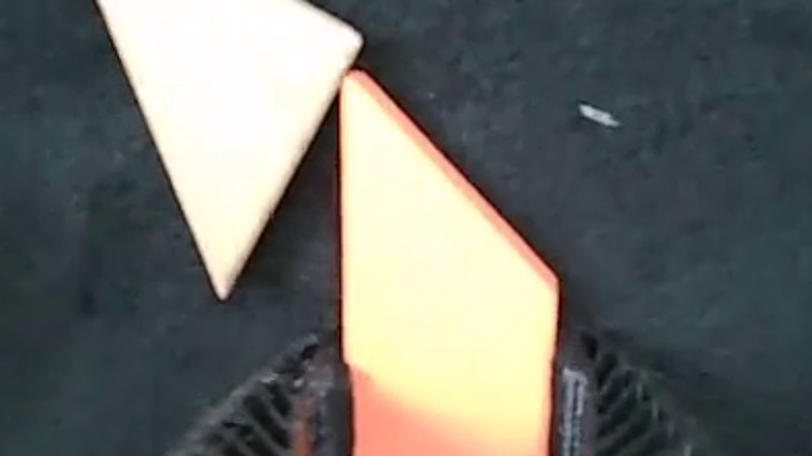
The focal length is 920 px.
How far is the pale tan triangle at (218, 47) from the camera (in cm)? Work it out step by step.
Real size ≈ 2.3 cm
Opposite edges: (129, 85), (316, 8)
Size in the image = √((316 − 129)² + (85 − 8)²) = 202 px
Depth = focal length × real size / size in the image = 920 × 2.3 / 202 = 10.5 cm
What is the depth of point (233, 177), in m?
0.110
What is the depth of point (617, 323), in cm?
11.9
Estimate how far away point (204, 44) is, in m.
0.106
